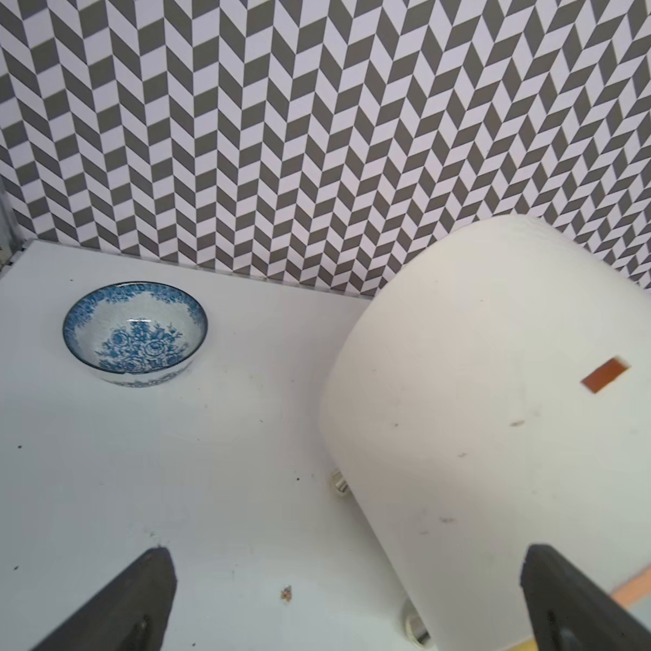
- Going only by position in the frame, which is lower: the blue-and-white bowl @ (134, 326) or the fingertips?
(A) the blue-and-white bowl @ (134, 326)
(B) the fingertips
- B
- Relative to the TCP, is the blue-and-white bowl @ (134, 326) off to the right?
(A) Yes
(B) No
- B
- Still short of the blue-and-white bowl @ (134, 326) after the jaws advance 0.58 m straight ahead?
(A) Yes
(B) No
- B
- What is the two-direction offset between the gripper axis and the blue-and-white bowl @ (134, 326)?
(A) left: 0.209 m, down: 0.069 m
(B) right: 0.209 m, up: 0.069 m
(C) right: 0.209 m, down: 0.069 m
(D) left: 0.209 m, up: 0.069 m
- A
